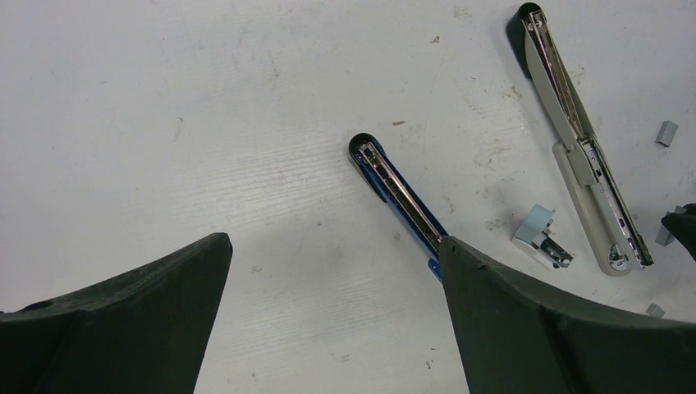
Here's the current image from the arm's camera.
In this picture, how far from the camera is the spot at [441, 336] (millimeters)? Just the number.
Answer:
350
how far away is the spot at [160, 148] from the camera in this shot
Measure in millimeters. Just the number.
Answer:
322
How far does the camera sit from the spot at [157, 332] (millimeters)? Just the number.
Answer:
93
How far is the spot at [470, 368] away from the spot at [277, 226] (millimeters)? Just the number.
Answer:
245
